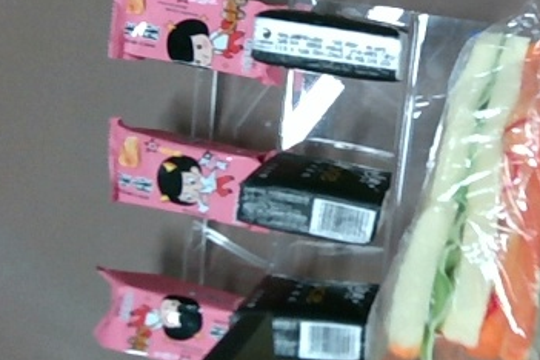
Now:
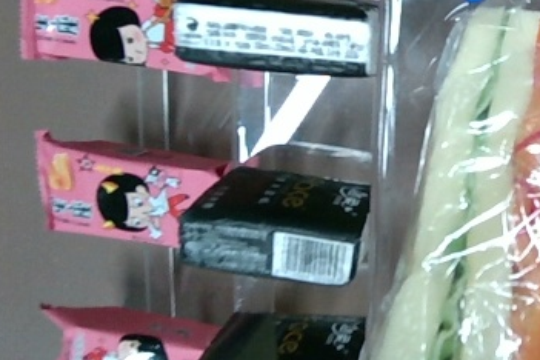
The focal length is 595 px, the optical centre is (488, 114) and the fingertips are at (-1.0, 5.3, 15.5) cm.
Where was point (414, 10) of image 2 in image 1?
[435, 32]
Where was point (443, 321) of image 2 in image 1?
[449, 239]
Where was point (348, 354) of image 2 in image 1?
[362, 306]
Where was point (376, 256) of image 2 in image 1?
[392, 223]
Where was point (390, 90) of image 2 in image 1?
[412, 92]
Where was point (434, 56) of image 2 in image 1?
[449, 66]
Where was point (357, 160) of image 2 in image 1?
[375, 156]
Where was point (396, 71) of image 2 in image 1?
[418, 77]
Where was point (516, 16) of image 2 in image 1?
[511, 39]
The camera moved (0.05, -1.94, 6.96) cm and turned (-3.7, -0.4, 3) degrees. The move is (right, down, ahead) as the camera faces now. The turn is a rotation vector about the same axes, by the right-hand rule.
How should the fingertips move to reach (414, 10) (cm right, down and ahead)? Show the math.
In image 1: (435, 32)
Lens distortion: small
Without the rotation = (435, 32) rotated by (3.7, 0.4, -3) degrees = (433, -5)
Parallax in x = 433 - 414 = 19 px
Pixels from centre = 433 - 488 = -55 px
Depth = (focal length * move right - pixels from centre * move ahead) / parallax = (595 * 0.05 - (-55) * 6.96) / 19 = (29.75 - (-382.8)) / 19 = 412.55 / 19 = 21.7 cm
Right of the camera = (x - centre x) * depth / focal length = (414 - 488) * 21.7 / 595 = -2.7 cm
Down from the camera = (y - centre y) * depth / focal length = (10 - 114) * 21.7 / 595 = -3.8 cm
From the fingertips = (right, down, depth) - fingertips = (-2.7, -3.8, 21.7) - (-1.0, 5.3, 15.5) = (-1.7, -9.1, 6.2) cm
If I closed now, would that point be between the fingertips? no
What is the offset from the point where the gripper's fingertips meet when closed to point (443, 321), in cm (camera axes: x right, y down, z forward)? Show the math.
In image 1: (449, 239)
Lens distortion: small
Without the rotation = (449, 239) rotated by (3.7, 0.4, -3) degrees = (459, 201)
Parallax in y = 201 - 321 = -120 px
Pixels from centre = 201 - 114 = 87 px
Depth = (focal length * move down - pixels from centre * move ahead) / parallax = (595 * (-1.94) - 87 * 6.96) / (-120) = (-1154.3 - 605.52) / (-120) = -1759.82 / (-120) = 14.7 cm
Right of the camera = (x - centre x) * depth / focal length = (443 - 488) * 14.7 / 595 = -1.1 cm
Down from the camera = (y - centre y) * depth / focal length = (321 - 114) * 14.7 / 595 = 5.1 cm
From the fingertips = (right, down, depth) - fingertips = (-1.1, 5.1, 14.7) - (-1.0, 5.3, 15.5) = (-0.1, -0.2, -0.8) cm
If I closed now, would that point be between the fingertips? yes
